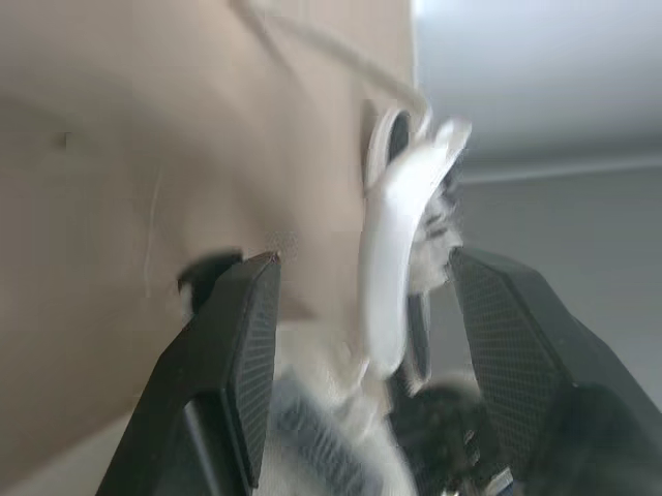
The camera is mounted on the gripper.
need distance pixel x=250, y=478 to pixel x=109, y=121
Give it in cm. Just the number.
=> 8.0
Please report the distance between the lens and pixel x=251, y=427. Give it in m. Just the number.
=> 0.068
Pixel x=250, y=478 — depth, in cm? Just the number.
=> 6.7
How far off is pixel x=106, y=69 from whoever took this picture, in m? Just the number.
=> 0.090
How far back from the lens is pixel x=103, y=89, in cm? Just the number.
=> 8.9
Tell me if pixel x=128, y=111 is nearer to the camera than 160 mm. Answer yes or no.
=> Yes
